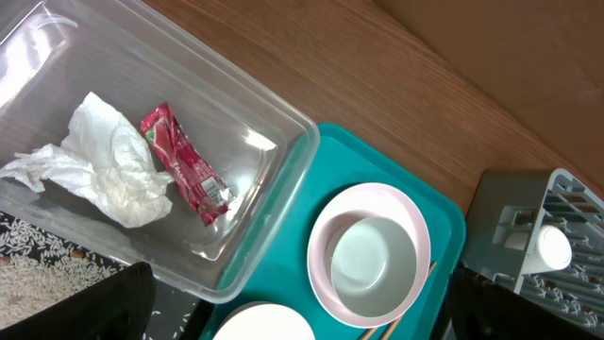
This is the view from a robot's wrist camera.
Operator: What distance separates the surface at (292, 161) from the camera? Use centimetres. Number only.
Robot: 35.7
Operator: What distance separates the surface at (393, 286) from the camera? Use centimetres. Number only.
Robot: 40.1
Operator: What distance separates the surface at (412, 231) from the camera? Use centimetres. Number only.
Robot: 43.2
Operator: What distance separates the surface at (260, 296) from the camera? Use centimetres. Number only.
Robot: 36.8
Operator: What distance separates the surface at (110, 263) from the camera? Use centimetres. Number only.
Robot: 31.7
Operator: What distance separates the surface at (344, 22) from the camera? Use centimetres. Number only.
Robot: 43.1
